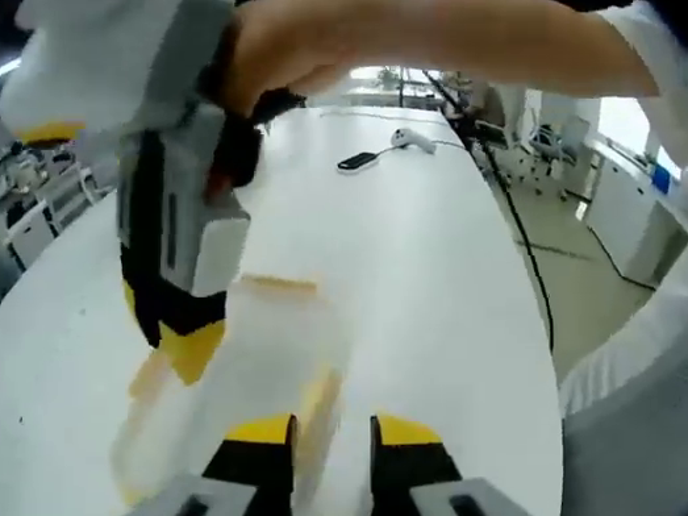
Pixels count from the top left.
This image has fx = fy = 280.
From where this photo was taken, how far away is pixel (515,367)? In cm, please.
Approx. 20.1cm.
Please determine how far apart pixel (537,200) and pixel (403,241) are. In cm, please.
Approx. 295.5cm.
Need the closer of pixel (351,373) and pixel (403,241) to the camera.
Pixel (351,373).
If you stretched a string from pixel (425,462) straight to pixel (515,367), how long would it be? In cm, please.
Approx. 18.8cm.
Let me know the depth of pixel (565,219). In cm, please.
Approx. 215.3cm.
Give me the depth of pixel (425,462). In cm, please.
Approx. 6.8cm.
